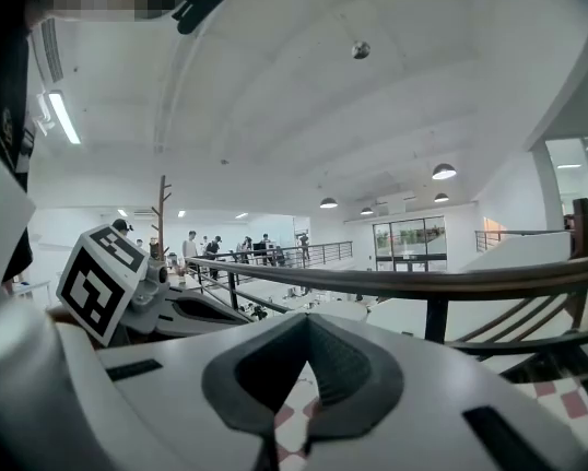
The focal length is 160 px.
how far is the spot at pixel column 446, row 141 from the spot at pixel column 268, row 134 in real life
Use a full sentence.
A string stretched from the spot at pixel column 268, row 134 to the spot at pixel column 446, row 141 would measure 431.8 centimeters.
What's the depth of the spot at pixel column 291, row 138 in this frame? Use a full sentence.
The spot at pixel column 291, row 138 is at a depth of 355.9 centimeters.
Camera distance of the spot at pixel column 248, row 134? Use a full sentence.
The distance from the camera to the spot at pixel column 248, row 134 is 335.4 centimeters.
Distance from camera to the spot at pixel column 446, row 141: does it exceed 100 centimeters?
Yes
